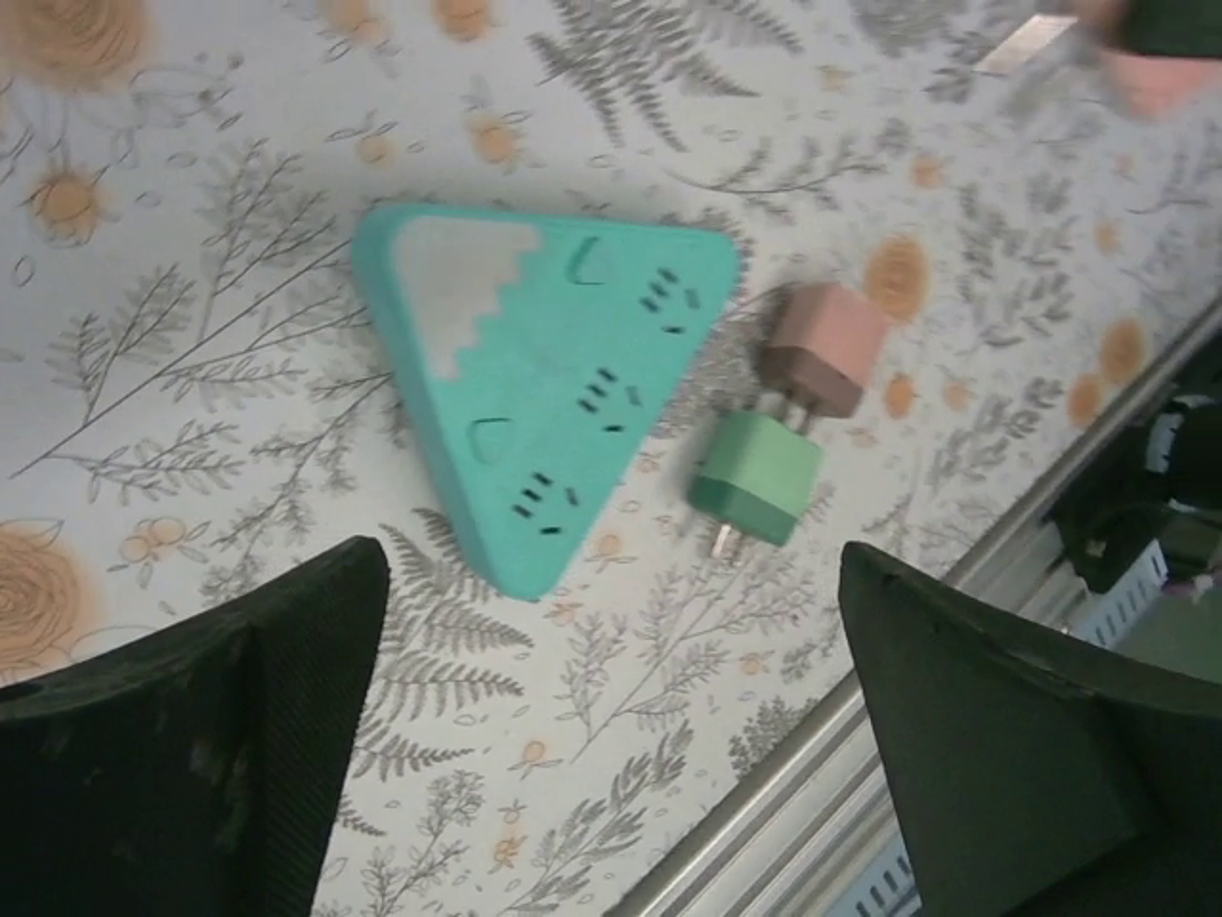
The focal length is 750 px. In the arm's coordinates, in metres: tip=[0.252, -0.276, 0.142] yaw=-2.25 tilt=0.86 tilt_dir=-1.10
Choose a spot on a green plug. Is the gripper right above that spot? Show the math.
Green plug: pixel (755, 480)
Spot straight below the gripper: (479, 488)
Offset right in the image ≈ 0.115 m
Offset up in the image ≈ -0.006 m
Image right, in the arm's axes = (cos(yaw), sin(yaw)) = (cos(-2.25), sin(-2.25)) = (-0.628, -0.778)
Image up, in the arm's axes = (-sin(yaw), cos(yaw)) = (0.778, -0.628)
Move = offset right · image right + offset up · image up = 0.115 · (-0.628, -0.778) + (-0.006) · (0.778, -0.628) = (-0.077, -0.086) m
New position = tip + move = (0.252, -0.276) + (-0.077, -0.086) = (0.175, -0.362) m
Length of the move = √((-0.077)² + (-0.086)²) = 0.115 m
Lined up (within 0.02 m)? 0.115 ≥ 0.02, so no
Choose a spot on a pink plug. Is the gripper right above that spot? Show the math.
Pink plug: pixel (825, 344)
Spot straight below the gripper: (479, 488)
Offset right in the image ≈ 0.147 m
Offset up in the image ≈ 0.048 m
Image right, in the arm's axes = (cos(yaw), sin(yaw)) = (cos(-2.25), sin(-2.25)) = (-0.628, -0.778)
Image up, in the arm's axes = (-sin(yaw), cos(yaw)) = (0.778, -0.628)
Move = offset right · image right + offset up · image up = 0.147 · (-0.628, -0.778) + 0.048 · (0.778, -0.628) = (-0.055, -0.145) m
New position = tip + move = (0.252, -0.276) + (-0.055, -0.145) = (0.197, -0.421) m
Length of the move = √((-0.055)² + (-0.145)²) = 0.155 m
Lined up (within 0.02 m)? 0.155 ≥ 0.02, so no
